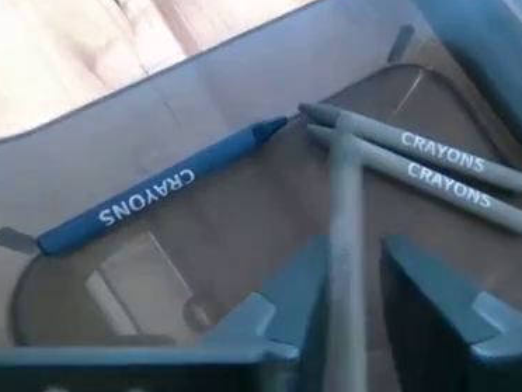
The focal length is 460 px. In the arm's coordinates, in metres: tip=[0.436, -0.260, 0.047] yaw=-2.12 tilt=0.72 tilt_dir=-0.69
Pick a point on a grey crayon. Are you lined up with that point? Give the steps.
Grey crayon: at (347, 229)
Where the gripper would land if lowered straight down: (333, 273)
Offset right in the picture ≈ 0.005 m
Offset up in the picture ≈ 0.016 m
Picture right, in the arm's axes = (cos(yaw), sin(yaw)) = (cos(-2.12), sin(-2.12)) = (-0.522, -0.853)
Picture up, in the arm's axes = (-sin(yaw), cos(yaw)) = (0.853, -0.522)
Move = offset right × picture right + offset up × picture up = 0.005 × (-0.522, -0.853) + 0.016 × (0.853, -0.522) = (0.011, -0.013) m
Target = tip + move = (0.436, -0.260) + (0.011, -0.013) = (0.447, -0.273) m
Length of the move = √(0.011² + (-0.013)²) = 0.017 m
Lined up (within 0.02 m)? 0.017 < 0.02, so yes
